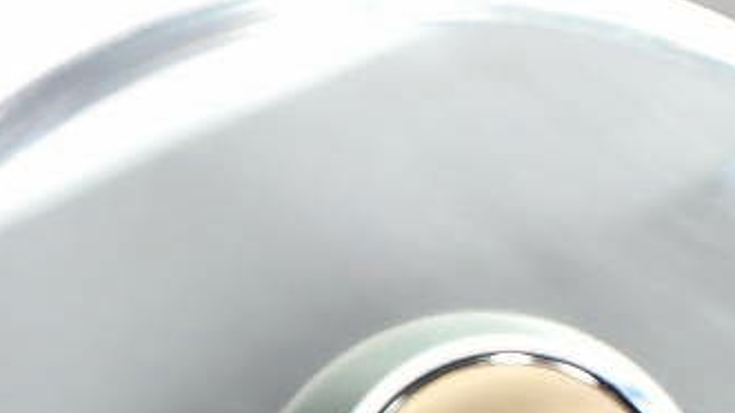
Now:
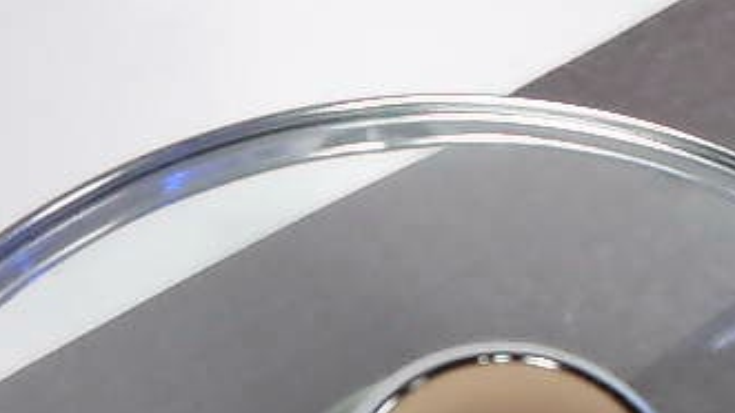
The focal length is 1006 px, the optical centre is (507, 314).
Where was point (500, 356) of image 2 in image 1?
moved
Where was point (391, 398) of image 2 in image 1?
moved
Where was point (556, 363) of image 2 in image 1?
moved
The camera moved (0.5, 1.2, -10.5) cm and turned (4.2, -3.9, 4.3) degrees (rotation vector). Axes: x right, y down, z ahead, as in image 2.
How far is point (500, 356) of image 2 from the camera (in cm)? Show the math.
Match in image 1: it moved, so can't triangulate
Depth ≈ 11.6 cm
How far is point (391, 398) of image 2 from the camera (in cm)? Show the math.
Match in image 1: it moved, so can't triangulate
Depth ≈ 11.4 cm
